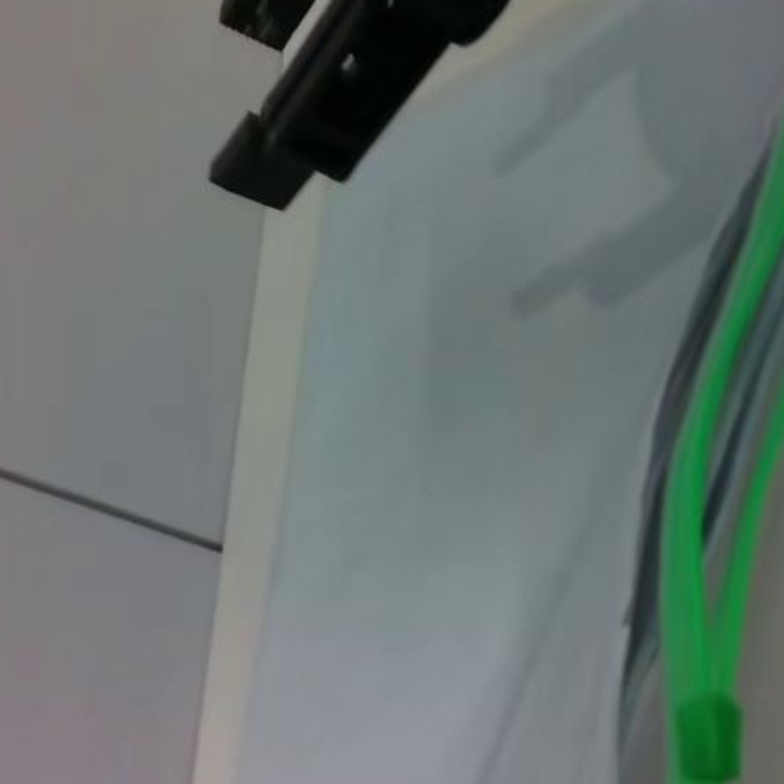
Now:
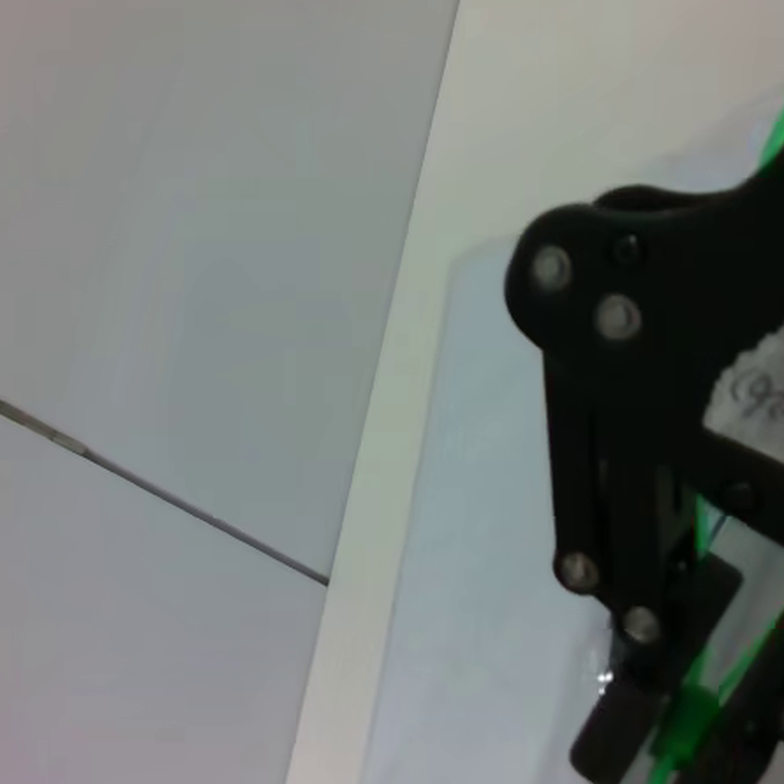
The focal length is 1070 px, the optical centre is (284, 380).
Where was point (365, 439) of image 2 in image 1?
[245, 396]
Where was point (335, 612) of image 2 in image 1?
[231, 577]
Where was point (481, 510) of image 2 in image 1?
[360, 453]
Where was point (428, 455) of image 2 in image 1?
[306, 404]
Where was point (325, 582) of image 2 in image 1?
[218, 548]
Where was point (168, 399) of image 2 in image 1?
[23, 382]
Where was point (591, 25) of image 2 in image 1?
out of view
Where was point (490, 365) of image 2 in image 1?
[356, 304]
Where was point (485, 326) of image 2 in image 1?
[348, 265]
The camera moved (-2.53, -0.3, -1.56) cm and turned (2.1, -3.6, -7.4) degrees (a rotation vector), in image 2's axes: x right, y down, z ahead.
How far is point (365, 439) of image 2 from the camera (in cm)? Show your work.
Same point in image 1: (245, 396)
Lens distortion: small
Without the rotation = (245, 396) rotated by (-2.1, 3.6, 7.4) degrees = (308, 434)
Parallax in x = 308 - 365 = -57 px
Pixels from centre = 308 - 284 = 24 px
Depth = (focal length * move right - pixels from centre * move ahead) / parallax = (1070 * (-2.53) - 24 * (-1.56)) / (-57) = (-2707.1 - (-37.44)) / (-57) = -2669.66 / (-57) = 46.8 cm
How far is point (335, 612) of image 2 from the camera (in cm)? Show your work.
Same point in image 1: (231, 577)
Lens distortion: small
Without the rotation = (231, 577) rotated by (-2.1, 3.6, 7.4) degrees = (270, 613)
Parallax in x = 270 - 335 = -65 px
Pixels from centre = 270 - 284 = -14 px
Depth = (focal length * move right - pixels from centre * move ahead) / parallax = (1070 * (-2.53) - (-14) * (-1.56)) / (-65) = (-2707.1 - 21.84) / (-65) = -2728.94 / (-65) = 42.0 cm
